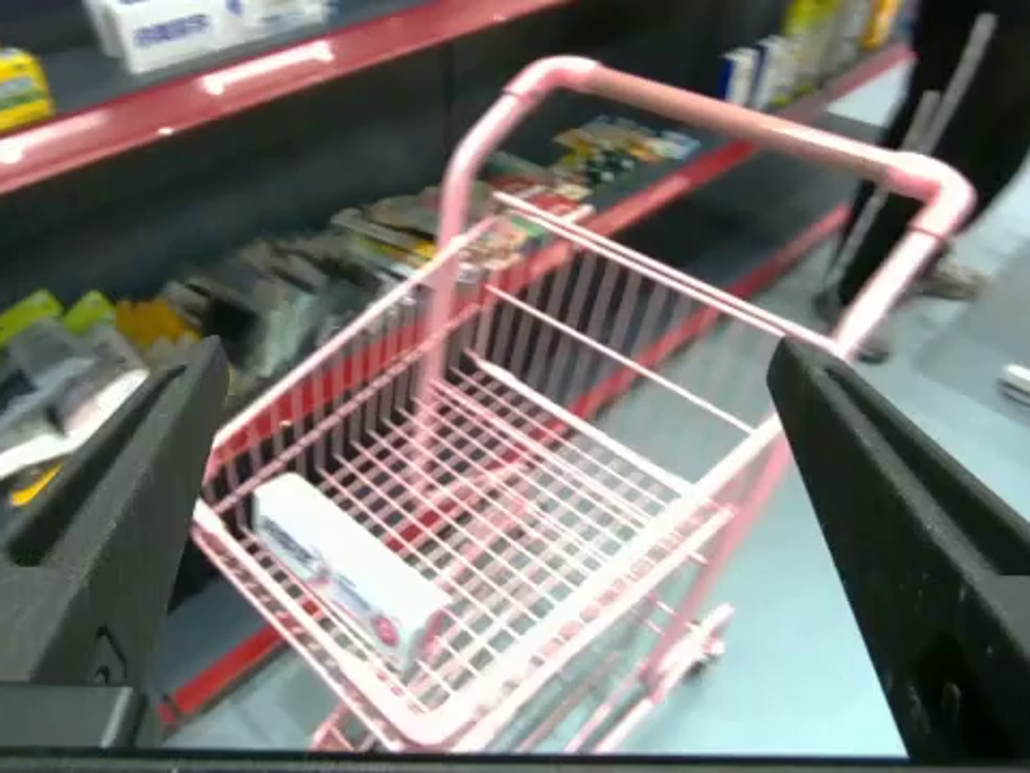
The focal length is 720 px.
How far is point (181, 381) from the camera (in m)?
0.128
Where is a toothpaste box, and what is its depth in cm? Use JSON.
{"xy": [383, 598], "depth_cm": 58.9}
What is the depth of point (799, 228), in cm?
175.6
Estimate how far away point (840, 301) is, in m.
1.628
